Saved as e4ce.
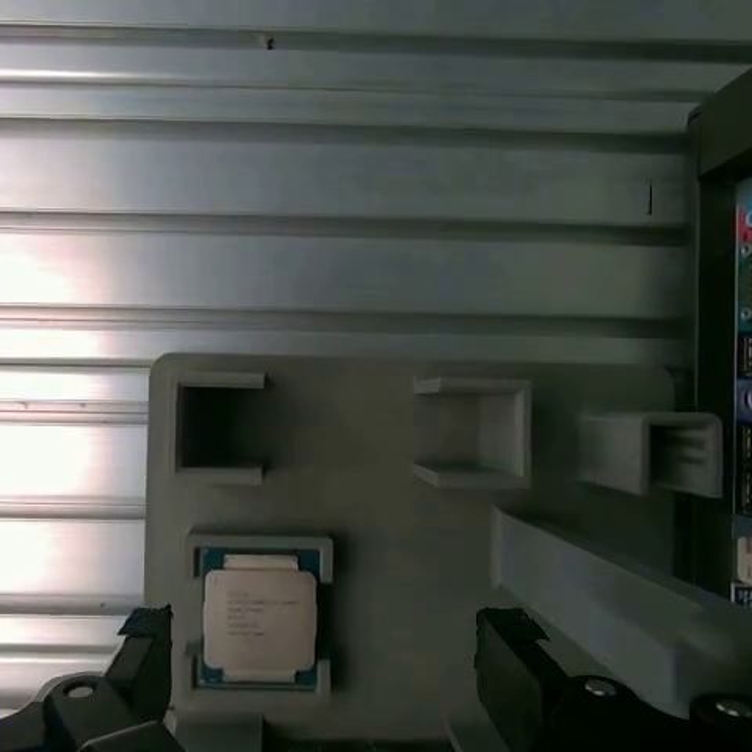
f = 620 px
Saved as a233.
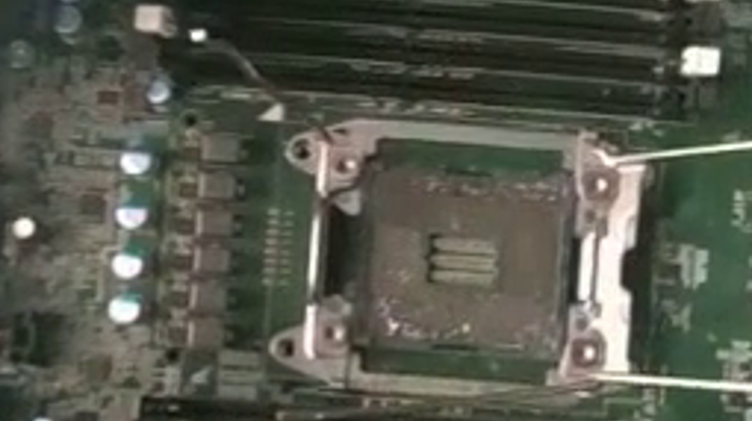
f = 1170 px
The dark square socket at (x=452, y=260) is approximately six centimetres in width.
